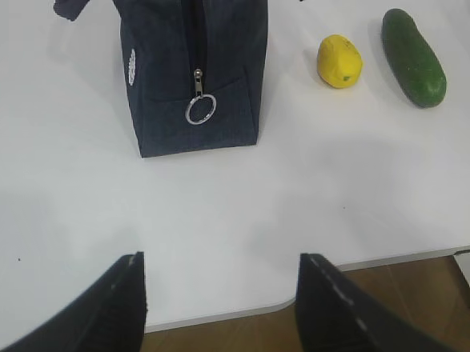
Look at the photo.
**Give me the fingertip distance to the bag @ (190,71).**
27.4cm

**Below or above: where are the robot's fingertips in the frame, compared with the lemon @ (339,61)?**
Below

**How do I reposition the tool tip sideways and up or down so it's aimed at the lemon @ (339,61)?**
Right 14.4cm, up 3.5cm

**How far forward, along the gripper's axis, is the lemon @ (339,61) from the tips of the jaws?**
38.5cm

